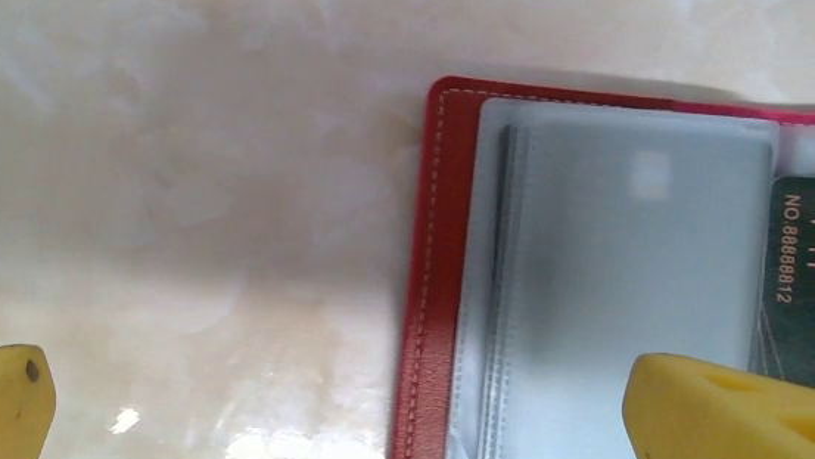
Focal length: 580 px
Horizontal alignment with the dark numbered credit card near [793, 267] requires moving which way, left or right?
From what I can see, right.
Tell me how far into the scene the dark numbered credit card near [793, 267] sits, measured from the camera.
I'd say 12.9 cm.
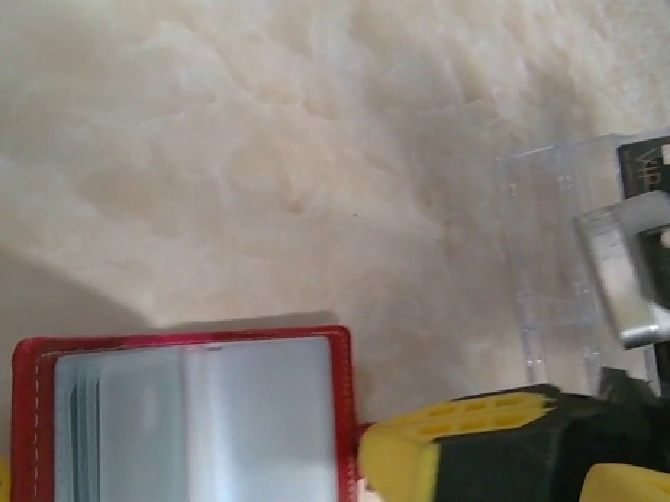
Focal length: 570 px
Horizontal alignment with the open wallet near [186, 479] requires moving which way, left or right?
From what I can see, left.
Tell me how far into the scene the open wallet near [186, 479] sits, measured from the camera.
I'd say 16.9 cm.
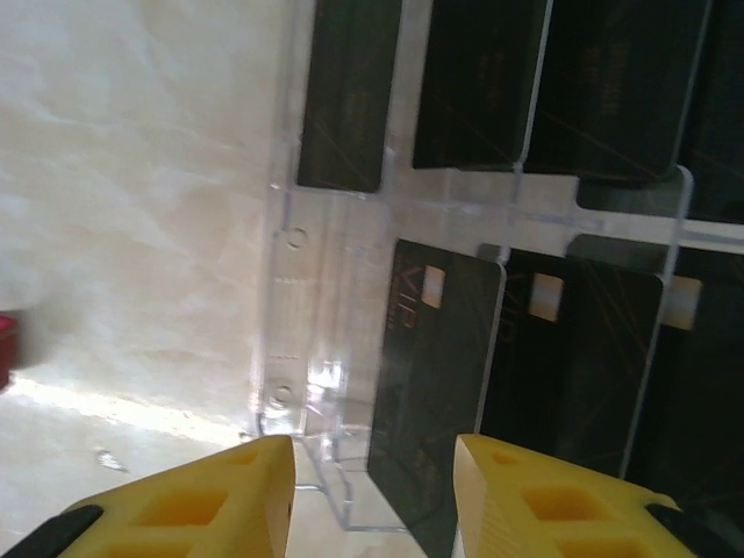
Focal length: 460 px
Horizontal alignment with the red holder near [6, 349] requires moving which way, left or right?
From what I can see, left.
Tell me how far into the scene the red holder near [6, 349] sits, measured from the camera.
I'd say 15.1 cm.
